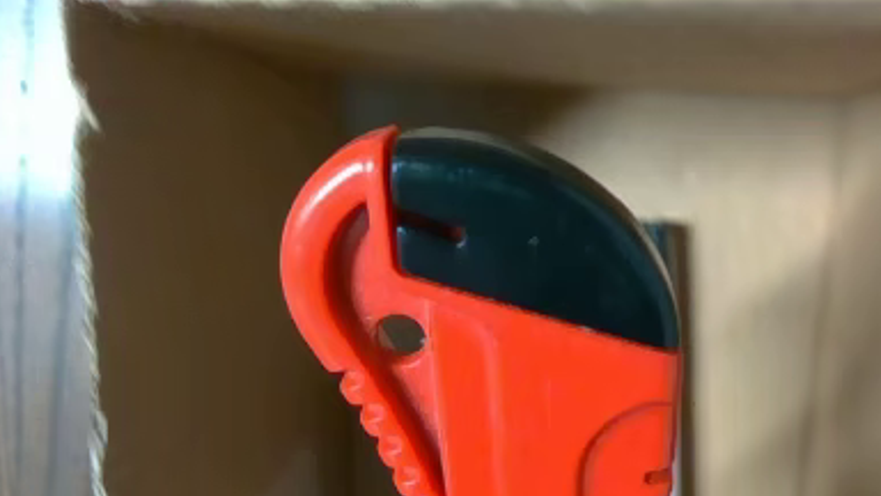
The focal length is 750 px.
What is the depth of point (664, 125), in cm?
19.4
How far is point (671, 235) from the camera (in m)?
0.199
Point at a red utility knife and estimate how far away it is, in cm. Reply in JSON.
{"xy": [453, 235], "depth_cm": 6.7}
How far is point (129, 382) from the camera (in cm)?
12.4
